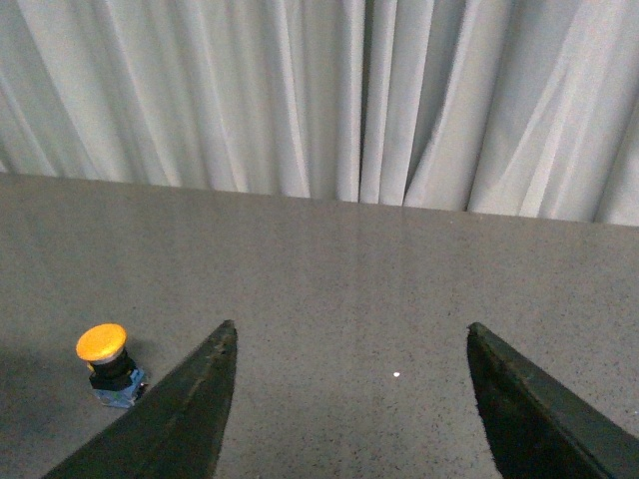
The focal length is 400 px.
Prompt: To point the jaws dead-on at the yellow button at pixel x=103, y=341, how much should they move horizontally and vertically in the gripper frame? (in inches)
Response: 7.2 in left, 6.2 in down

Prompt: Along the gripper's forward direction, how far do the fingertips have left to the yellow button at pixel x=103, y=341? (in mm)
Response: 159 mm

